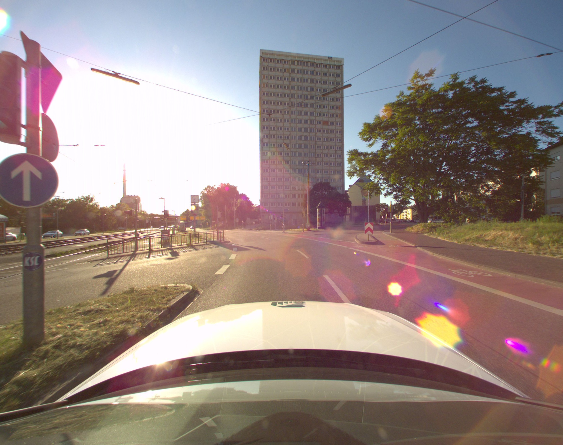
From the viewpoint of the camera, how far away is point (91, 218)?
73568 mm

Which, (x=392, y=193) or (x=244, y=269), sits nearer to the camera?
(x=244, y=269)

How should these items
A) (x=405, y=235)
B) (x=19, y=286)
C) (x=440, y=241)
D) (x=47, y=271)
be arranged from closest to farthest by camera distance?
1. (x=19, y=286)
2. (x=47, y=271)
3. (x=440, y=241)
4. (x=405, y=235)

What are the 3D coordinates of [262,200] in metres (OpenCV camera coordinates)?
(-7.39, -6.44, 66.60)

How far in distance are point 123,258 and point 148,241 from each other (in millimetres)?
2492

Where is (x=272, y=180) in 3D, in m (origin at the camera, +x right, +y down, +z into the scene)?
(-4.29, -12.92, 67.60)

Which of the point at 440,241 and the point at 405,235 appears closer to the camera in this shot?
the point at 440,241

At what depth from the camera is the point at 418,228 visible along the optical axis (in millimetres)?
24236

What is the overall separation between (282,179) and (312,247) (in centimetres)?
5751

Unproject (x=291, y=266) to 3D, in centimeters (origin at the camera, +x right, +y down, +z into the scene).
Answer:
(21, 157, 740)

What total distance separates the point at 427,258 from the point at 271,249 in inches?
296

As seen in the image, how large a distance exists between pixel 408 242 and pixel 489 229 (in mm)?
3786

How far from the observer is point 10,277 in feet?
23.8

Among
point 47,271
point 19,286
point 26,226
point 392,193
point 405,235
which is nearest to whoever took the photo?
point 19,286

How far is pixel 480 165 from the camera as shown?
1897cm

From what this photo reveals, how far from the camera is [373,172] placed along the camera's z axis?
95.0ft

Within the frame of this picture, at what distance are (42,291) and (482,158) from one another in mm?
33059

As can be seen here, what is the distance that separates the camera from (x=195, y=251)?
1246cm

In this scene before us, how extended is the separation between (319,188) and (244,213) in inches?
1005

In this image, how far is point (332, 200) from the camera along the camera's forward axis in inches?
2012

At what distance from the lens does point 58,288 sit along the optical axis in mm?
5593

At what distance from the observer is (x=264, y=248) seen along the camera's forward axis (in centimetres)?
1310

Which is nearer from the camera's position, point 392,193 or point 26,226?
point 392,193
